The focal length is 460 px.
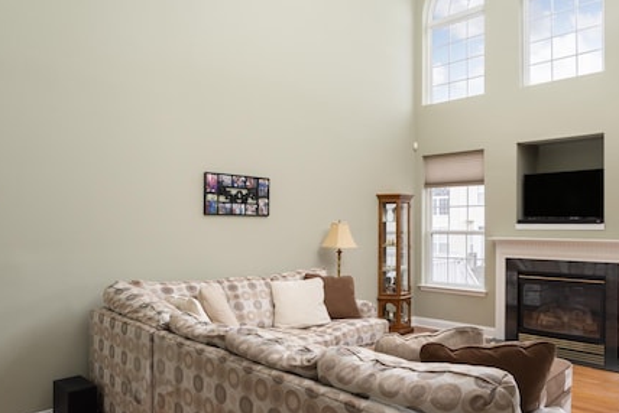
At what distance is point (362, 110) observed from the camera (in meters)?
5.69

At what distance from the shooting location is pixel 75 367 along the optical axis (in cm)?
328

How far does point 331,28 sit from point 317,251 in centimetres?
256

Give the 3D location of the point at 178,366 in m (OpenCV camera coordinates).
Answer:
(-0.67, 0.82, 2.32)

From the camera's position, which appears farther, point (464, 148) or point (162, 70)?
point (464, 148)

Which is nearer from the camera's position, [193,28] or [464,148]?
[193,28]

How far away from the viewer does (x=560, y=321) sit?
4969 mm

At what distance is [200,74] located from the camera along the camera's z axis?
4129 mm

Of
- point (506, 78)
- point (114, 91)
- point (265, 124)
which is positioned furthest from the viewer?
point (506, 78)

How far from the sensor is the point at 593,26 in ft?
16.7

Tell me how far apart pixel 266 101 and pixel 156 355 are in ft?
9.43

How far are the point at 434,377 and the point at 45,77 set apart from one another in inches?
125

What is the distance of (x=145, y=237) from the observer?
3.68 meters

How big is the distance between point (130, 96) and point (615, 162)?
4.71 meters

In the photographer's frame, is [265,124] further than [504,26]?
No

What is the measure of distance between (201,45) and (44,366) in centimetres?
283

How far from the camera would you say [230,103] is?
14.2 feet

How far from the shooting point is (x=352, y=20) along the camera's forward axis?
5623mm

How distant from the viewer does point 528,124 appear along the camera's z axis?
5343mm

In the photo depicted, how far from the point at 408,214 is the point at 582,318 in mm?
2280

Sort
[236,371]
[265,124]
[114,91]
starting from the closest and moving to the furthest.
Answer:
1. [236,371]
2. [114,91]
3. [265,124]

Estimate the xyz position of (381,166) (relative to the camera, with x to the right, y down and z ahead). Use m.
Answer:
(0.93, -0.50, 5.91)

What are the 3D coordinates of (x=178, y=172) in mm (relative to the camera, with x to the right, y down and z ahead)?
(-1089, -274, 3917)
